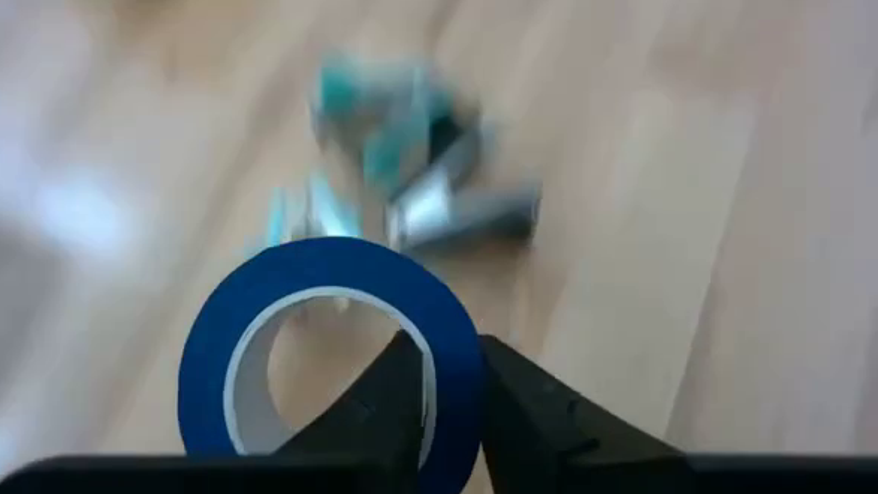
Q: As viewed from the wrist camera, by how much is the blue tape roll at column 319, row 363 above or below the gripper's line?
A: 57 millimetres down relative to the gripper axis.
Q: For alignment with the blue tape roll at column 319, row 363, what lateral step should the arm take?
A: Around 48 millimetres left.
Q: Tell me how much farther the gripper must advance to line up with the blue tape roll at column 319, row 363.
A: About 91 millimetres along the axis.
